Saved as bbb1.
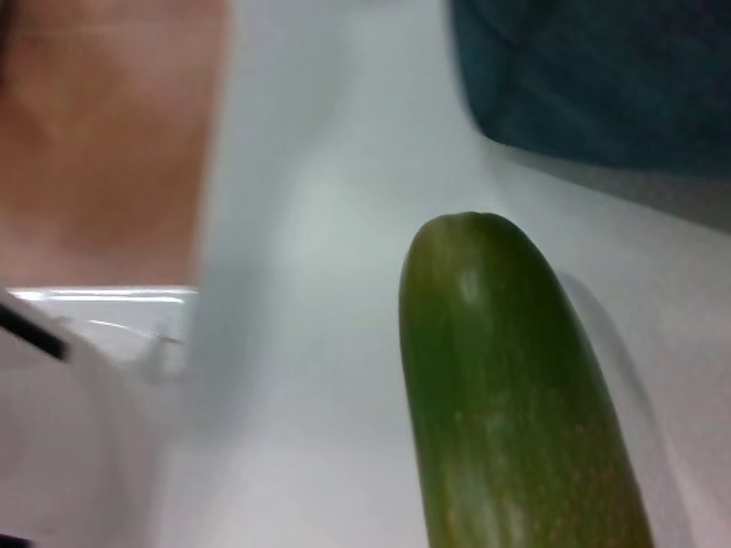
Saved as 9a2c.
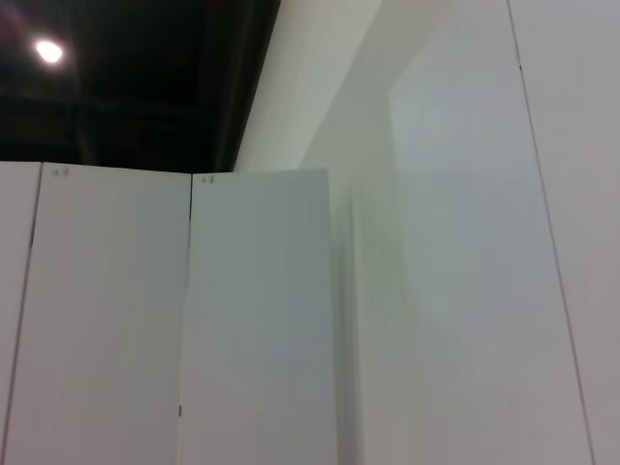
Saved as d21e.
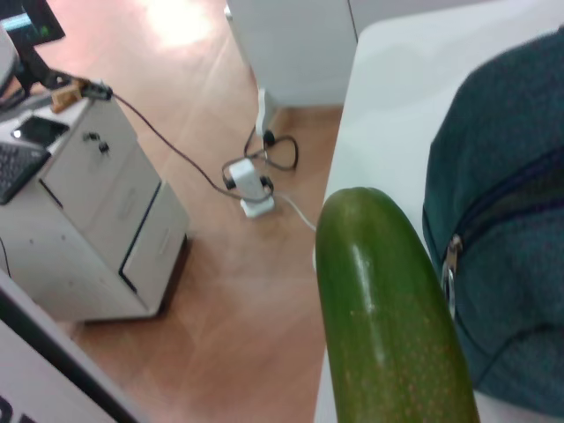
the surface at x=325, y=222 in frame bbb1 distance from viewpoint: 27.5 cm
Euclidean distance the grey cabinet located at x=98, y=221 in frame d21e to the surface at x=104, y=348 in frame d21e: 36.1 cm
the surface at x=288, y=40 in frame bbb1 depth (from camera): 30.1 cm
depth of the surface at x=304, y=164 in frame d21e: 161.1 cm
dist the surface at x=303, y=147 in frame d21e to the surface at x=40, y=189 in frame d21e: 83.1 cm
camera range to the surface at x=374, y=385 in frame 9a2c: 109.6 cm
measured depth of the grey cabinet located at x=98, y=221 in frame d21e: 119.2 cm
